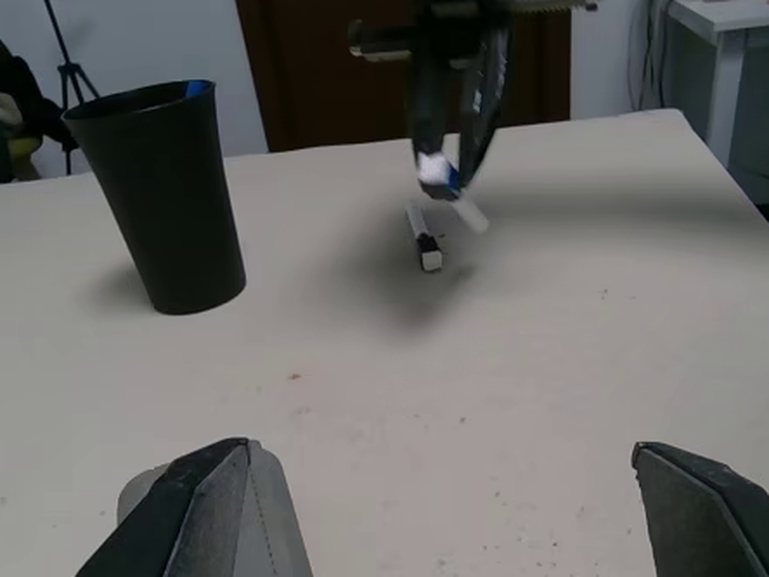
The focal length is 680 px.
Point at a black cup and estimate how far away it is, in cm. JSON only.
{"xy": [146, 139], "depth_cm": 33.3}
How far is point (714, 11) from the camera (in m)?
1.256
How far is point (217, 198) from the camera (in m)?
0.378
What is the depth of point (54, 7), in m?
2.054
